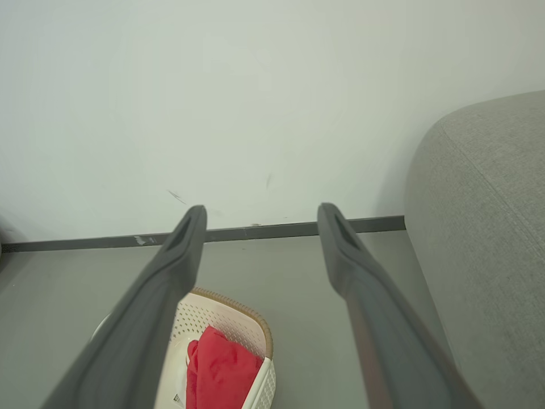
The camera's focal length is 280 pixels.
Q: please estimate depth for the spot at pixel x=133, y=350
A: Around 58 millimeters.
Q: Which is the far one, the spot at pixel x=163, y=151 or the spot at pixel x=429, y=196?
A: The spot at pixel x=163, y=151.
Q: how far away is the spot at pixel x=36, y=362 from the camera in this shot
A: Around 599 millimeters.
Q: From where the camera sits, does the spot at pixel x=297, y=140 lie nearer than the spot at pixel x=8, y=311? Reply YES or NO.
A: YES.
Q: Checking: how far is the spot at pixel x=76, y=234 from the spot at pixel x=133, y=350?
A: Around 1035 millimeters.
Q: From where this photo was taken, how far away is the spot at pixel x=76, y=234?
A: Around 879 millimeters.
